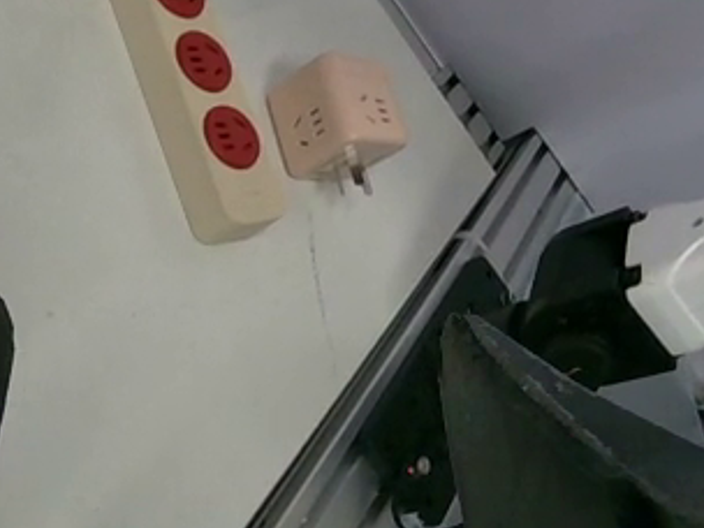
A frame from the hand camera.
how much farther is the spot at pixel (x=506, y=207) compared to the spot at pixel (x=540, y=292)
220 mm

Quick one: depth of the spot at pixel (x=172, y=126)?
469 mm

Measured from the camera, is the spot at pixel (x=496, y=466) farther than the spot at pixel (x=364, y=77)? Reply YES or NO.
NO

